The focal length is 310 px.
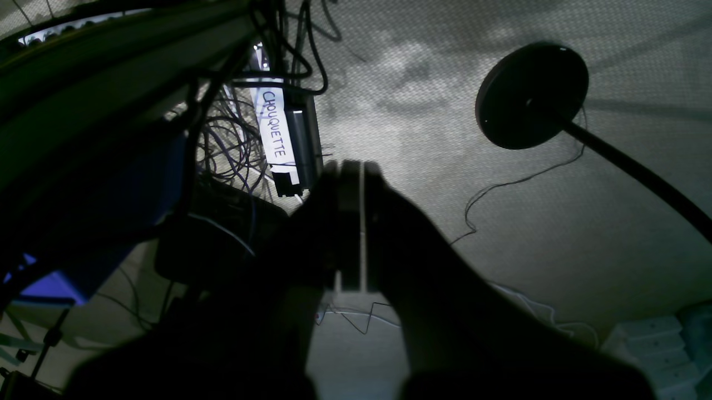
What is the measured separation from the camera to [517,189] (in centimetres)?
78.8

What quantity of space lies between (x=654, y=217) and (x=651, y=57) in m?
0.479

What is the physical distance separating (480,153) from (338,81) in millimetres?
373

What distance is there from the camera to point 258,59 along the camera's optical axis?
54.3cm

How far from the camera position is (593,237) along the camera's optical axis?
0.884 meters

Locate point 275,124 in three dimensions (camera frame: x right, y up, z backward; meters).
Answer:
(-0.167, 0.155, -0.619)

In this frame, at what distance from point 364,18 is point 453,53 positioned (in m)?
0.187

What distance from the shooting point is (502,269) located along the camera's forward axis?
954mm

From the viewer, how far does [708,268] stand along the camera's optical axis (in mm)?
972

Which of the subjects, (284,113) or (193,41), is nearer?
(193,41)

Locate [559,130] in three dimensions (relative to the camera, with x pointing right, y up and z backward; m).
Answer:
(0.444, 0.154, -0.666)

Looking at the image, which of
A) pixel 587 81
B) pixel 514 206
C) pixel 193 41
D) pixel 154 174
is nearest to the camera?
pixel 154 174

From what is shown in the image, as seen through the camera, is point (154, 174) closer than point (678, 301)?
Yes

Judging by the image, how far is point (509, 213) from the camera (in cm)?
83.1

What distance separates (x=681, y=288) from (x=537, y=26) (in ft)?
3.592

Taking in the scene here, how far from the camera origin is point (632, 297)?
104.9 cm

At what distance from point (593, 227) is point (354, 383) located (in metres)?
1.035

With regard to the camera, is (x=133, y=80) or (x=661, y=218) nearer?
(x=133, y=80)

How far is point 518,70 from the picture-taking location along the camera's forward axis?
1.953 ft

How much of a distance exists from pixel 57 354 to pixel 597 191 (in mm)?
1878

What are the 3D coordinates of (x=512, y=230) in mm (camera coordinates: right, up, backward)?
(441, -84, -865)

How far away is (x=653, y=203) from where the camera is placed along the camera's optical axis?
2.672ft

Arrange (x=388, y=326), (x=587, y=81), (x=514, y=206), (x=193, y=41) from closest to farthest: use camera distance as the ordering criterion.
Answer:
(x=193, y=41) → (x=587, y=81) → (x=514, y=206) → (x=388, y=326)
